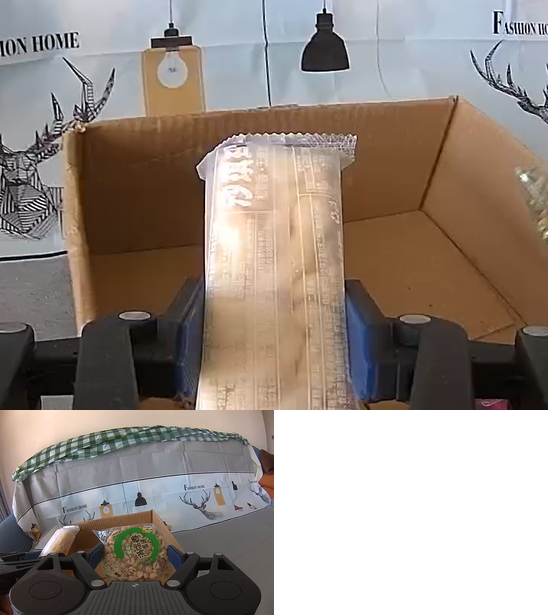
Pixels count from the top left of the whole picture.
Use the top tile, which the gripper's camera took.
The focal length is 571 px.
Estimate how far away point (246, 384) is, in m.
0.128
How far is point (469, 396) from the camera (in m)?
0.073
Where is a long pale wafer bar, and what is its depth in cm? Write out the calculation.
Position in the image: (272, 256)
Edges: (204, 292), (344, 292)
Size in pixels = 344 - 204 = 140 px
Actual size ≈ 3.4 cm
Depth = focal length * actual size / size in pixels = 571 * 3.4 / 140 = 13.9 cm
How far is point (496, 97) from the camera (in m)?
0.675
